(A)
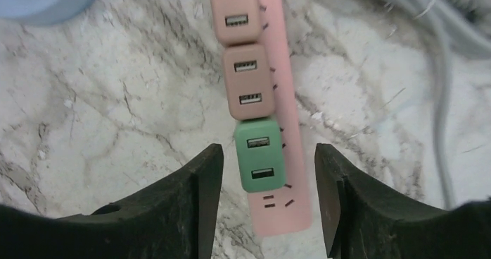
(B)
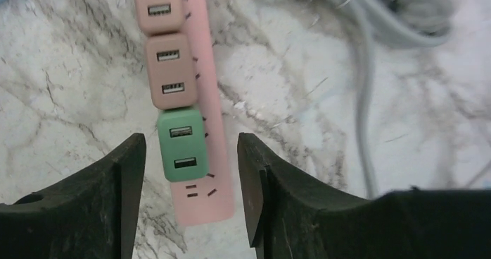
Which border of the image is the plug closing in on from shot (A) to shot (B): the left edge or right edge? Left edge
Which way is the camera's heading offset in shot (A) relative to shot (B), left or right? Left
